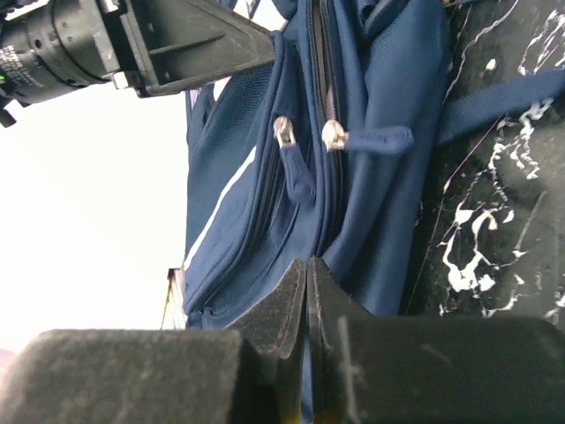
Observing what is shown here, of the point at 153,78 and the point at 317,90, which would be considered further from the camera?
the point at 153,78

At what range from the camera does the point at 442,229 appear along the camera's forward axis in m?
0.189

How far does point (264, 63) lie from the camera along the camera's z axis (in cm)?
24.2

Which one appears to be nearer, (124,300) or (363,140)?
(363,140)

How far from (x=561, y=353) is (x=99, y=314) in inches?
34.75

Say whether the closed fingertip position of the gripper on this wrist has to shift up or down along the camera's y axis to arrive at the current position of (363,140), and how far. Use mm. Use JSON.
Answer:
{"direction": "up", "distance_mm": 51}

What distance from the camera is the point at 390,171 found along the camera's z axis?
0.170 metres

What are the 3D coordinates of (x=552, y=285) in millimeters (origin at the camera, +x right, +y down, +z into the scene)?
(103, 28, 136)

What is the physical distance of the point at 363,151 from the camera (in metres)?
0.168

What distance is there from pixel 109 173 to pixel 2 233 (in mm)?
200

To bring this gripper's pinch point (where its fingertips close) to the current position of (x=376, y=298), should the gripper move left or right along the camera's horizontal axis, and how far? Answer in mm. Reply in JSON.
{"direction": "right", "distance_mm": 39}

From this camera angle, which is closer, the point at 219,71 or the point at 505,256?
the point at 505,256

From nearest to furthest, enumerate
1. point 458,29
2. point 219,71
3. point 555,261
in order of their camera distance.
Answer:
point 555,261, point 458,29, point 219,71

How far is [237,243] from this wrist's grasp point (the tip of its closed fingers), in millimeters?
82

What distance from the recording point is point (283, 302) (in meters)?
0.097

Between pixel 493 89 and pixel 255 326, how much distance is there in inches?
6.24

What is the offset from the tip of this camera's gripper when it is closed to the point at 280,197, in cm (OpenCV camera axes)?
(-0.5, -2.7, 5.9)

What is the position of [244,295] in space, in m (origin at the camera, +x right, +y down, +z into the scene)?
(-0.023, 0.051, 0.238)

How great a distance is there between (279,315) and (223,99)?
0.225m

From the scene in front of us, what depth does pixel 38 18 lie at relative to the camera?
0.256m

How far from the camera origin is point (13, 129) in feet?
2.065

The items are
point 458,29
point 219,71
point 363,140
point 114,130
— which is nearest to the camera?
point 363,140

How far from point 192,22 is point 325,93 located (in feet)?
0.380

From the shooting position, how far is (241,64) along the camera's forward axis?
0.807ft

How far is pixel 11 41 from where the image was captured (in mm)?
264

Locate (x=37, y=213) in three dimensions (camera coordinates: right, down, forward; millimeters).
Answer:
(-419, 2, 686)

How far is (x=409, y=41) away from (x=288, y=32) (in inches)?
3.39
